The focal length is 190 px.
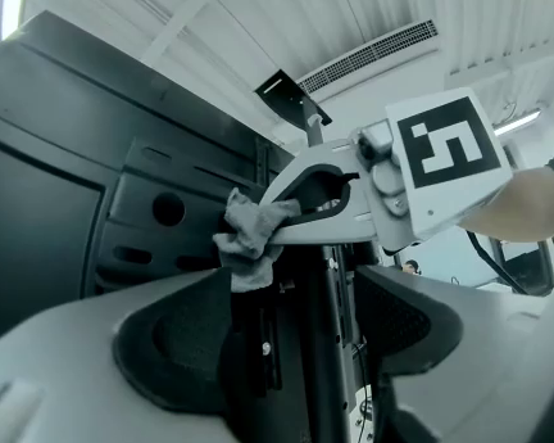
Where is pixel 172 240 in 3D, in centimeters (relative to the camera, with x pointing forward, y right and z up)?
(14.6, -8.1, -1.7)

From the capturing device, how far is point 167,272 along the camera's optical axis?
137 mm

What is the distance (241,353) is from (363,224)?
0.232 meters

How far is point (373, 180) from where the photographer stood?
0.423 feet

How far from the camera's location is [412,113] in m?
0.098

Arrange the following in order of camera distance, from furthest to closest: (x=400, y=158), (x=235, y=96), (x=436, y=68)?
1. (x=235, y=96)
2. (x=436, y=68)
3. (x=400, y=158)

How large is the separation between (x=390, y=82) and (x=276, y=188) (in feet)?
5.452

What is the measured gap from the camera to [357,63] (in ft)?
3.292

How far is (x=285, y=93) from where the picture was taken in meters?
0.465

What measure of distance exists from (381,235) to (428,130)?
8.0 centimetres

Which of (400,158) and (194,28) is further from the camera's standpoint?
(194,28)

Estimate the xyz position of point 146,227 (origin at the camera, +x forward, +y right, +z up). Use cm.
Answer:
(15.2, -11.0, -0.9)

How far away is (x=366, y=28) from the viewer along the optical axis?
0.915m

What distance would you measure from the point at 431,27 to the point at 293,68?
3.734 feet

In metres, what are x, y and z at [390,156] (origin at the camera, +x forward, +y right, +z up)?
(0.120, 0.082, 0.044)

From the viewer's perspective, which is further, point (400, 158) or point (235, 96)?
point (235, 96)

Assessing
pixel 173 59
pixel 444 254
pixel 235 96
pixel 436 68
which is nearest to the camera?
pixel 436 68

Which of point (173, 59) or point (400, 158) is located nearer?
point (400, 158)

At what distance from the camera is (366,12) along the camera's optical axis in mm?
784

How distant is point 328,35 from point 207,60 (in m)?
1.014

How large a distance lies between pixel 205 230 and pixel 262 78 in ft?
5.740

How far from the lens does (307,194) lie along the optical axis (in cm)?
18.6

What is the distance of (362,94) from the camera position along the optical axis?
49.59 inches
